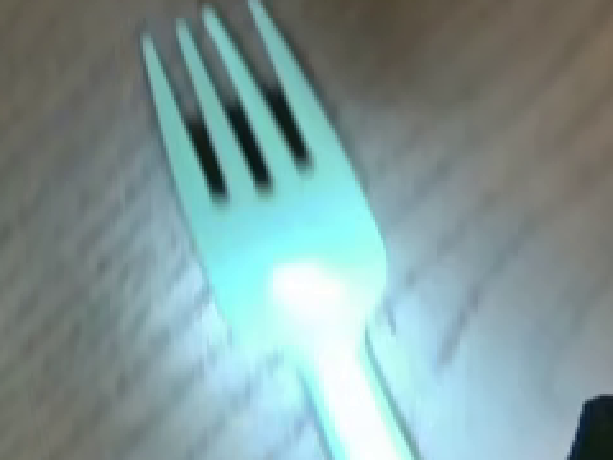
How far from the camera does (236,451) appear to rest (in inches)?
5.87

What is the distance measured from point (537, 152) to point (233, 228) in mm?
48

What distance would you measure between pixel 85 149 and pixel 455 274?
63 mm

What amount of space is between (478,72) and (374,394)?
0.059 metres

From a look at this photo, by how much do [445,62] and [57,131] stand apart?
57 millimetres

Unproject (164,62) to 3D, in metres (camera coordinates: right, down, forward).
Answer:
(-0.020, -0.023, 0.112)

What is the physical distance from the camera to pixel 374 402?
15.0cm

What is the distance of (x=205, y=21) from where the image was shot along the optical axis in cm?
11.1

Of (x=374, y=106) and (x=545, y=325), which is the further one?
(x=545, y=325)

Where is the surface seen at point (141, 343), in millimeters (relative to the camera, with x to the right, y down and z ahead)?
(-27, 18, 134)

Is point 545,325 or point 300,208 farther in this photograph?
point 545,325

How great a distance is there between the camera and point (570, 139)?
13.3cm

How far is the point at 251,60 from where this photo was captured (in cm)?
11.5

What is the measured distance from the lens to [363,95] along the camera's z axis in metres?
0.121

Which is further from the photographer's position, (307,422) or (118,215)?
(307,422)

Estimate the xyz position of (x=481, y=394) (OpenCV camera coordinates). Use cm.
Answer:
(3.0, 2.8, 15.4)

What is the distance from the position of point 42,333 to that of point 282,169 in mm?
46

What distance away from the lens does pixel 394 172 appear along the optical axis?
0.129m

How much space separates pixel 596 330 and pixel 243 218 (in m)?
0.067

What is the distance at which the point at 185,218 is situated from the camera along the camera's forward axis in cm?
12.5

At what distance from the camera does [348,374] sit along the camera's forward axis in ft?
0.478
